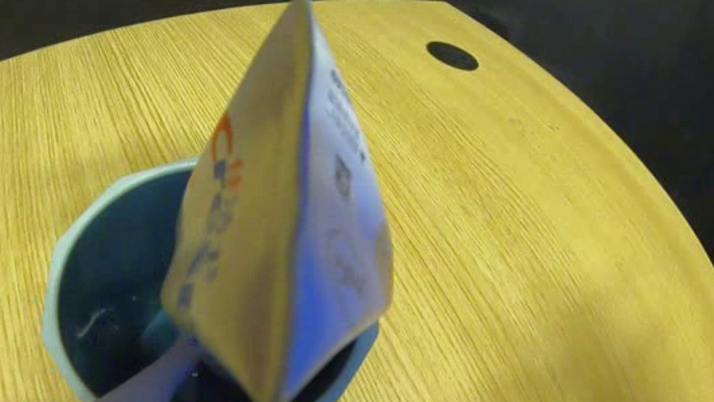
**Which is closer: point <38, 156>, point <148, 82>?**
point <38, 156>

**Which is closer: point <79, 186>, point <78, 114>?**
point <79, 186>

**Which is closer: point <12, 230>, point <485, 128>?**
point <12, 230>

